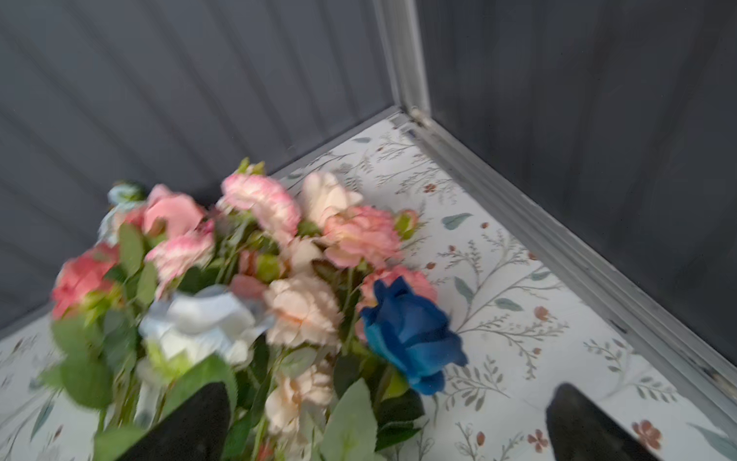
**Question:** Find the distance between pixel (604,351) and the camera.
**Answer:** Roughly 0.24 m.

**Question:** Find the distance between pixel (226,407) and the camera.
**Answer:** Roughly 0.10 m.

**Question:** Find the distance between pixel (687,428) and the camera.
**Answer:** Roughly 0.21 m.

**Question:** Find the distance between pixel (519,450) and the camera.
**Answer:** Roughly 0.23 m.

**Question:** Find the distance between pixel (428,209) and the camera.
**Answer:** Roughly 0.37 m.

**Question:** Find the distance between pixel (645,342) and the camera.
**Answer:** Roughly 0.24 m.

